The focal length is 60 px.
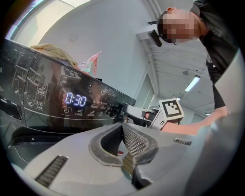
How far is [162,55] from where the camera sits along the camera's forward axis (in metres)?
1.439

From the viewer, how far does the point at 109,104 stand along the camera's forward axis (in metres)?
0.163

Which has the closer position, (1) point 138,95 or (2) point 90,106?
(2) point 90,106

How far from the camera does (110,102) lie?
0.544ft

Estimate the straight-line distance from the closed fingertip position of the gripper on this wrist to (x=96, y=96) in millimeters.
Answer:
87

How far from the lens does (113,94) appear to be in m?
0.166

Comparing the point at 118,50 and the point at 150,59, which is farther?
the point at 150,59

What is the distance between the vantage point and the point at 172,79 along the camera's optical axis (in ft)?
7.377

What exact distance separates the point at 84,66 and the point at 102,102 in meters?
0.268

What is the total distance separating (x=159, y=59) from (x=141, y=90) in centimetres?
143.0

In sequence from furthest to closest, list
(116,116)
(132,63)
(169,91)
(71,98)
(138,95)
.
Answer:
(169,91)
(138,95)
(132,63)
(116,116)
(71,98)

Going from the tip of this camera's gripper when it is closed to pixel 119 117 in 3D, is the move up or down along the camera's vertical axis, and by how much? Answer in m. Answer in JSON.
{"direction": "down", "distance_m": 0.028}

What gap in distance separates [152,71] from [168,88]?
2.048m

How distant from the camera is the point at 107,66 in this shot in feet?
2.894

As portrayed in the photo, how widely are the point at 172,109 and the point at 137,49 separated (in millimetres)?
1711

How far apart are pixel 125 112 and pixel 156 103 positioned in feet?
18.021

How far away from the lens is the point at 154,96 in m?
4.875

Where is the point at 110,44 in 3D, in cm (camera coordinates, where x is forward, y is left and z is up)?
(75.4, 18.7, 86.7)

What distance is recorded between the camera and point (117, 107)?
0.197m

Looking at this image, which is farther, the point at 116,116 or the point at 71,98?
the point at 116,116

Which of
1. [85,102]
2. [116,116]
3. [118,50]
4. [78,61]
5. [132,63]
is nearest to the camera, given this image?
[85,102]

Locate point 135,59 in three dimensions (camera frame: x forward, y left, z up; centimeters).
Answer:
(130.4, -33.7, 95.1)

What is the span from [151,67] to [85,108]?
2.606 m

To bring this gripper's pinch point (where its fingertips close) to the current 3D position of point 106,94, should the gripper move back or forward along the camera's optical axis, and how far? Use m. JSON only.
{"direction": "forward", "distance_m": 0.036}

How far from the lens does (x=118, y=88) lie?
4.125ft

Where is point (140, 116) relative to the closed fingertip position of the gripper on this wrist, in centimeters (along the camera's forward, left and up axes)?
(5.3, -4.6, -0.7)

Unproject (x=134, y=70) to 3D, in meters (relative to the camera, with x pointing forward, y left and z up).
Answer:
(1.439, -0.330, 0.695)
